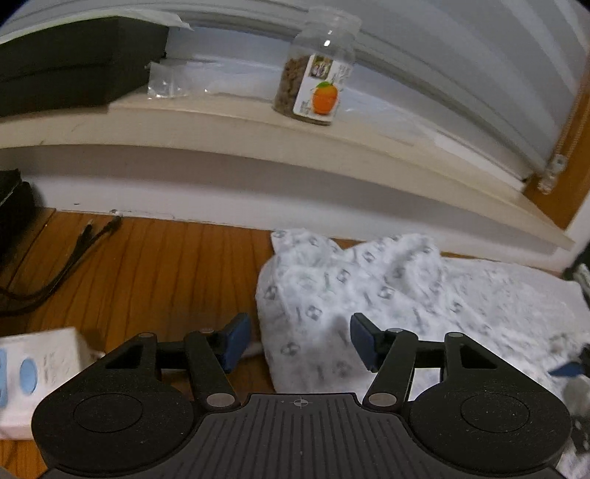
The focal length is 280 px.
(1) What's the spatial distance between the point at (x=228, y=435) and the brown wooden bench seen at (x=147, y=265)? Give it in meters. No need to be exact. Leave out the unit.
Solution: 0.17
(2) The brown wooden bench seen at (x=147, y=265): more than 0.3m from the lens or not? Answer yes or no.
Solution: No
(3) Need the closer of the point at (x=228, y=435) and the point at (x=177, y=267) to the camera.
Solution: point at (x=228, y=435)
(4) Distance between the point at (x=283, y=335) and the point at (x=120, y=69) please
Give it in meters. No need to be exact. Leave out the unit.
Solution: 0.20
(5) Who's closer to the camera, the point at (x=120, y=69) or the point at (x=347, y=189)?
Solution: point at (x=120, y=69)
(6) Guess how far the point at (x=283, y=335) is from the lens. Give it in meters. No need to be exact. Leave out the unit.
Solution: 0.16
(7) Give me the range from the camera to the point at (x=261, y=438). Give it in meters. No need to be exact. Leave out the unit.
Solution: 0.05
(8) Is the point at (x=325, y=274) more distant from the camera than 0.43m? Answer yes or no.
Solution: No
